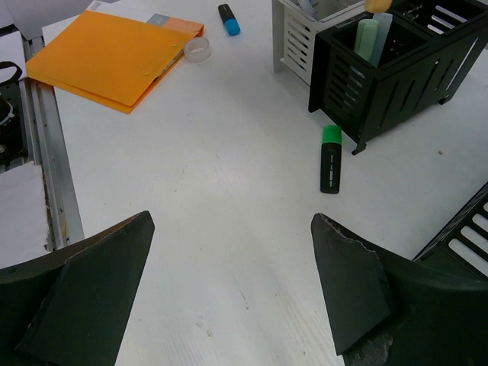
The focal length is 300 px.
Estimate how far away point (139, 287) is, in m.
0.352
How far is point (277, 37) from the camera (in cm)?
46.8
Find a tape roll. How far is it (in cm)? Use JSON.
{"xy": [198, 49], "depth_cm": 57.7}
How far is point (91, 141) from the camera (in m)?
0.482
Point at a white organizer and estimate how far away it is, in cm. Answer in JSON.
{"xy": [305, 30], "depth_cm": 40.0}
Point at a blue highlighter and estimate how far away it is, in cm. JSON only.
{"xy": [227, 19], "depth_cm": 59.7}
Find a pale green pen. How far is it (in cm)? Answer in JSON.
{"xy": [367, 38], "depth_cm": 35.6}
